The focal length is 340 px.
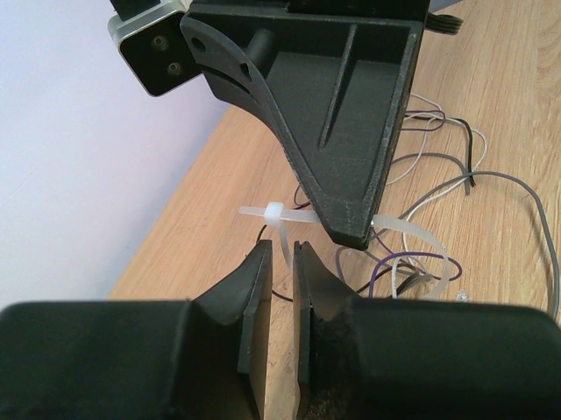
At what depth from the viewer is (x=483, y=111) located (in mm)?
331

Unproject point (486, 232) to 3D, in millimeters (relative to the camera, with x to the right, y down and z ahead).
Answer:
(155, 16, 258)

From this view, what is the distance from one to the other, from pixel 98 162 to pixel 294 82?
564mm

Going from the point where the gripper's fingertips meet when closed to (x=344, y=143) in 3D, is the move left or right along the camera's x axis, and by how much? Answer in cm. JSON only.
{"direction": "right", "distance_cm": 2.9}

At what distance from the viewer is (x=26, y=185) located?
517 millimetres

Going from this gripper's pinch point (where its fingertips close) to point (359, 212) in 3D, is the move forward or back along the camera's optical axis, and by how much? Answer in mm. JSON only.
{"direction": "back", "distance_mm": 39}

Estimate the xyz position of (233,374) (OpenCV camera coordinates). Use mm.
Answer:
(-8, 28, 58)

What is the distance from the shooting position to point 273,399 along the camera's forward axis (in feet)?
0.917

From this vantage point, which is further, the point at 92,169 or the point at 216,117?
the point at 216,117

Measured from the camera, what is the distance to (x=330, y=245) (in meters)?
0.346

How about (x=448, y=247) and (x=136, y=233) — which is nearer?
(x=448, y=247)

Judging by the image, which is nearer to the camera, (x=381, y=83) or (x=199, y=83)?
(x=381, y=83)

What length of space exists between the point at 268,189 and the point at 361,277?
0.704ft

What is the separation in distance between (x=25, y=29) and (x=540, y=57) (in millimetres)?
660

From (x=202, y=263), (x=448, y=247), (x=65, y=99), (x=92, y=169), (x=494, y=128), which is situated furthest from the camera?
(x=92, y=169)

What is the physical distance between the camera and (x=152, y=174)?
0.675 meters

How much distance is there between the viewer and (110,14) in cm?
59.5

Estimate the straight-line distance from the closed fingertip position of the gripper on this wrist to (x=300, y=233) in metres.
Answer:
0.235

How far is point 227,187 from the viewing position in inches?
21.55

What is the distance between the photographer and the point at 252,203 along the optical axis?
47.7 centimetres

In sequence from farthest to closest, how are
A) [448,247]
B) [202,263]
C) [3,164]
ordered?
[3,164]
[202,263]
[448,247]

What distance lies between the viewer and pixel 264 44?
13.7 cm

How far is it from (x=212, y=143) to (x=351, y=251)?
1.498 feet

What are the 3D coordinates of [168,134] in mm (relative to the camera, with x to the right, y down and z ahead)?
(-230, -158, 701)

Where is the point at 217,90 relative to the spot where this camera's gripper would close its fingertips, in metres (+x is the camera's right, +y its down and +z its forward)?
(-0.026, -0.080, 0.026)

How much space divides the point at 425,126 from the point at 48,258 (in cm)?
58.0

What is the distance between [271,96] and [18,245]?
555 mm
